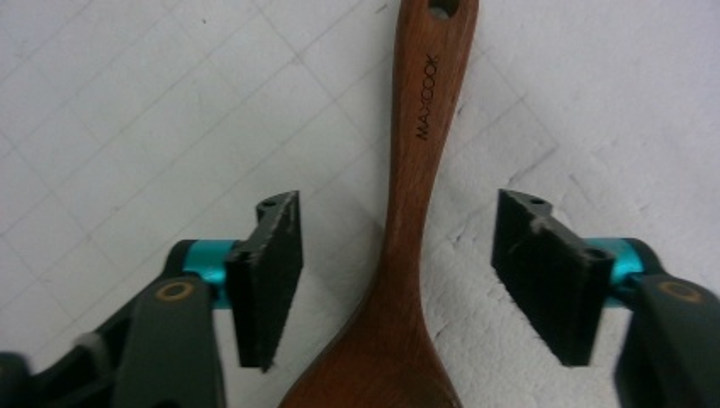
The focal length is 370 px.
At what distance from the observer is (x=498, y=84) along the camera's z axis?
0.121 m

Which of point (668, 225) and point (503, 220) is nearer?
point (503, 220)

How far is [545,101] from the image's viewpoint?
0.397 ft

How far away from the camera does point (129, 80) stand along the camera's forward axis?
0.123 m

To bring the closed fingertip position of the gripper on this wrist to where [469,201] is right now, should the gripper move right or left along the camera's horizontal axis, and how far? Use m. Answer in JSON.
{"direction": "right", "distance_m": 0.027}

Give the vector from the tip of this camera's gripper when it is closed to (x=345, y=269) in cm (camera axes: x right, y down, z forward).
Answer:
(-1.4, 1.6, 1.3)

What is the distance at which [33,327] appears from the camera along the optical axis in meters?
0.128

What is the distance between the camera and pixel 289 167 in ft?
0.406

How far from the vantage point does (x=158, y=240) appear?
12.6 cm

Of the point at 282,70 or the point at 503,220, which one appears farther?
the point at 282,70

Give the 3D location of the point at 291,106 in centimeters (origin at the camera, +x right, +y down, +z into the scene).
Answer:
(-2.3, -3.2, 12.3)

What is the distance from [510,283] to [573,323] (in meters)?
0.022

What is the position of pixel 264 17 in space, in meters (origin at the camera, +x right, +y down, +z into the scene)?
(-0.032, -0.061, 0.122)

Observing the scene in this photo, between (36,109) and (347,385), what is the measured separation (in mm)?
138

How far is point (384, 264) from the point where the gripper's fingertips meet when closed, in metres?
0.012

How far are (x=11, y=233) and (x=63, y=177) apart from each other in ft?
0.089

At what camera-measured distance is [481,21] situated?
0.120 m

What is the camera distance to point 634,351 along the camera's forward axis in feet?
0.197

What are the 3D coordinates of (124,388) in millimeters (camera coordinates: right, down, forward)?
(-28, 22, 44)

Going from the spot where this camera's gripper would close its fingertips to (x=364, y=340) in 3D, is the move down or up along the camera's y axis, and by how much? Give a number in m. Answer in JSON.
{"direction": "down", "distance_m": 0.035}

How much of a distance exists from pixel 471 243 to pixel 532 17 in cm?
7.7

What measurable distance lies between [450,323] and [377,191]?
0.051 meters

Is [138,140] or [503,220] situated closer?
[503,220]

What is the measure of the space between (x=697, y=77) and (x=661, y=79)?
11 mm

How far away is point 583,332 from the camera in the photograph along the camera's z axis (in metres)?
0.067
